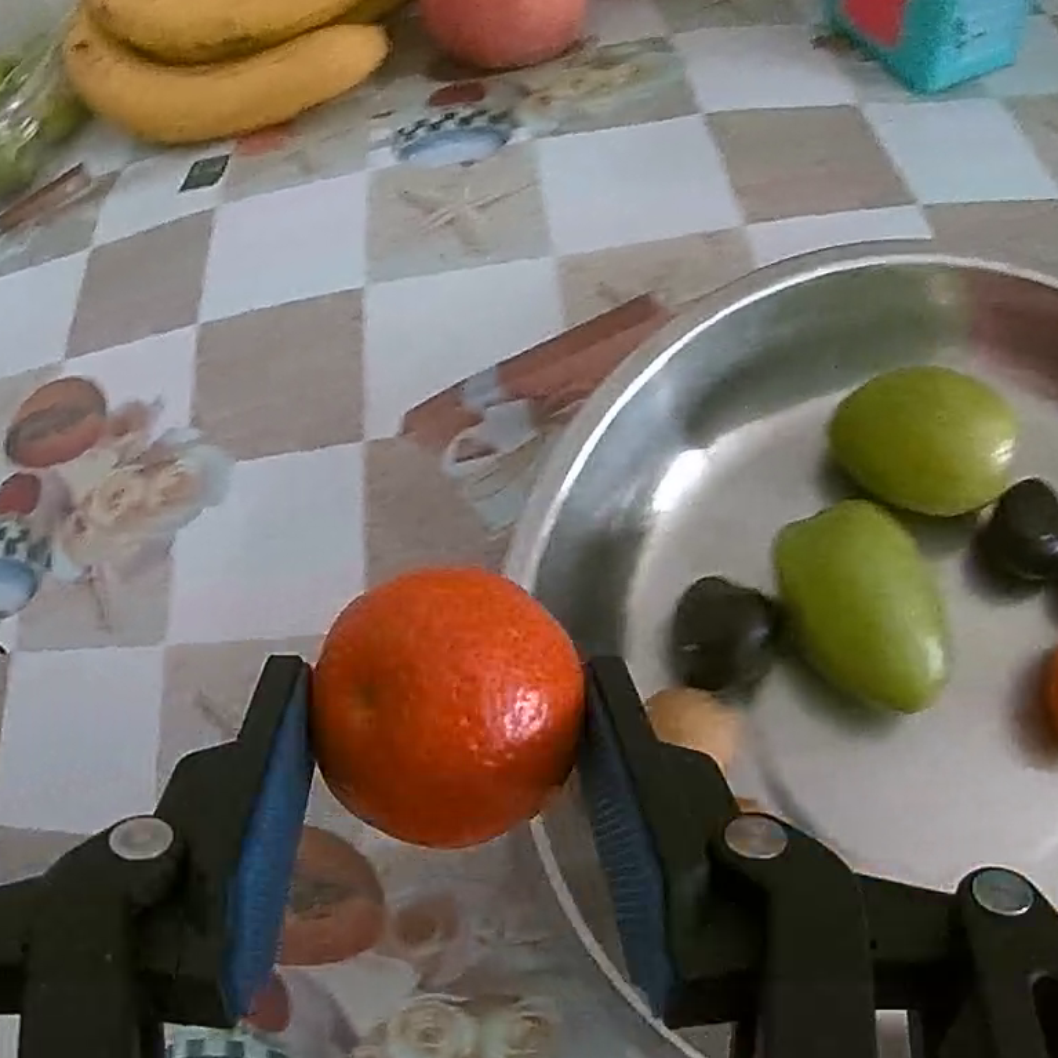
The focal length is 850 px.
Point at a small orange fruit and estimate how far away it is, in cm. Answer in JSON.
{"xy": [451, 687], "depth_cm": 10.3}
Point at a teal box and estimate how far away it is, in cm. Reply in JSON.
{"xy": [941, 8], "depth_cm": 23.8}
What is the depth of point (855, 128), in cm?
27.5
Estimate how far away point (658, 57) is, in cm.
31.7
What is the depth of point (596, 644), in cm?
20.8
